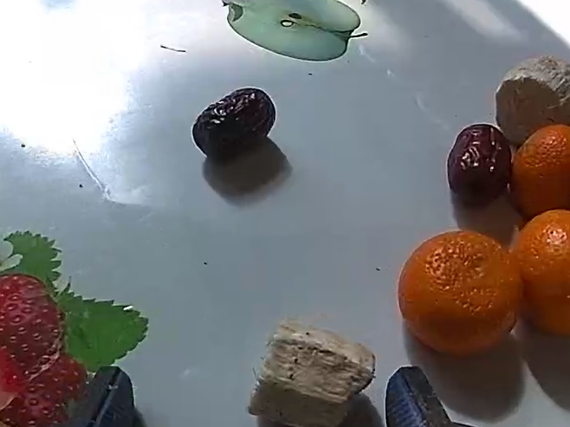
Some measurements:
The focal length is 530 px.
Q: For the dark date at (235,122) to end up at the red date at (480,161), does it shift right or left?
A: right
Q: To get to the red date at (480,161), does the beige chunk need to travel up or down in the frame?
A: up
Q: If the robot picked up the beige chunk, would it need to carry it left or right to reach the red date at (480,161)?
A: right
Q: Image-space vertical direction needed to move the dark date at (235,122) onto the beige chunk: up or down?
A: down
Q: If the gripper fingers can only open to 1.3 inches, is the dark date at (235,122) narrow enough to fit between them?
A: Yep
Q: When the dark date at (235,122) is moved over to the beige chunk, does it end up farther from the camera or closer to it?
A: closer
